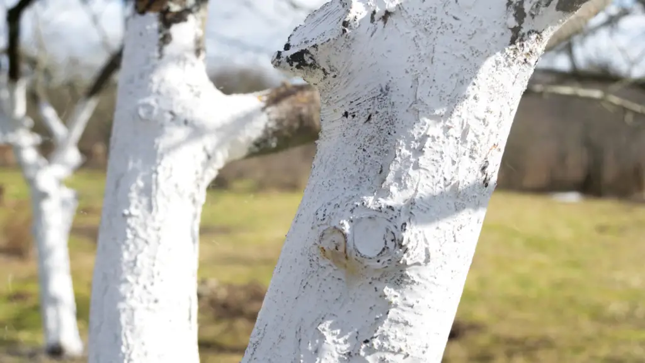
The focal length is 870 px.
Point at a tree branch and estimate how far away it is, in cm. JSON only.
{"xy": [83, 115], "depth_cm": 446.1}
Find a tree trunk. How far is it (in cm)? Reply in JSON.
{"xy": [55, 263], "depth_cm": 424.6}
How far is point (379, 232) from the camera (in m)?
1.948
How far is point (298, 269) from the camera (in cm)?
198.5
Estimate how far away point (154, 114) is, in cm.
230.9
